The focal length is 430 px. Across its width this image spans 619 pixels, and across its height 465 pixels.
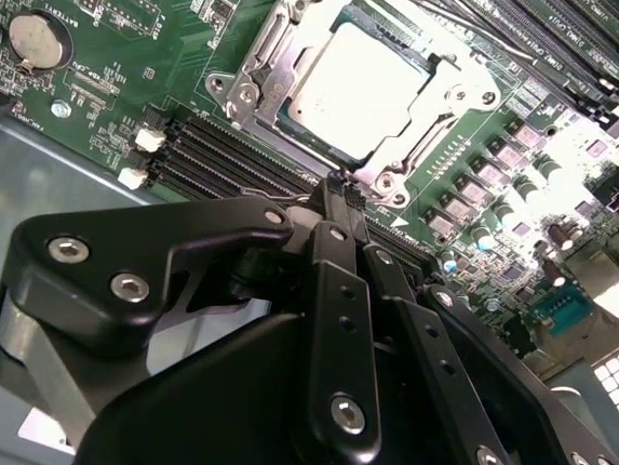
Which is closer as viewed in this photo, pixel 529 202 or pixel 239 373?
pixel 239 373

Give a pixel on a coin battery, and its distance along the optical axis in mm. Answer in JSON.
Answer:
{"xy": [38, 38], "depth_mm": 159}

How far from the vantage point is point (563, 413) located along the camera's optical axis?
0.298ft

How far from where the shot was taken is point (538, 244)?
207 millimetres

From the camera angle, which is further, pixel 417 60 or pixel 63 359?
pixel 417 60

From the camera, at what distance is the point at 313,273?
98 mm

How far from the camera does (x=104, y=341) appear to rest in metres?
0.067

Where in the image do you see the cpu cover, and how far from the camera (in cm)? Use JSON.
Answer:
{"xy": [253, 77], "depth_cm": 16.6}

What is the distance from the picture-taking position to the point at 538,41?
0.158 metres

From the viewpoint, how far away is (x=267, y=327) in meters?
0.084

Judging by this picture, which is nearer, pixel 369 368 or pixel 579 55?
pixel 369 368

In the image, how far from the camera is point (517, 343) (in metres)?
0.226

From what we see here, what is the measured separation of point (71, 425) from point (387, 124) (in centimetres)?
14.6

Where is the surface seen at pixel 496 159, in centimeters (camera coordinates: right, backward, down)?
(7.9, -18.1, -3.1)

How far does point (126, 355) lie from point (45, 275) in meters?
0.018

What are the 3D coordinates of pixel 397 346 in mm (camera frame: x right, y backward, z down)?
(19, -94, 25)

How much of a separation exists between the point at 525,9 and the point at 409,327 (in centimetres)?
12.9

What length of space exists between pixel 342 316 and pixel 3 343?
0.062 m

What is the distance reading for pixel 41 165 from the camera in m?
0.177
